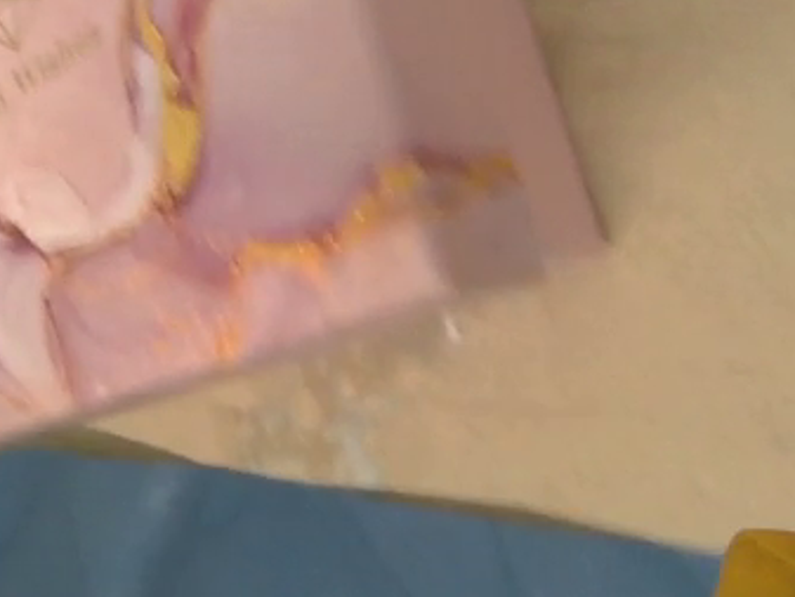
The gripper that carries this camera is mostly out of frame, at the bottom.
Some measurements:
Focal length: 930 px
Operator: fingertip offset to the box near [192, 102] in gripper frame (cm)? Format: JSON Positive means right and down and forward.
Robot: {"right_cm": -1.8, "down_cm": -2.5, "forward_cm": 7.2}
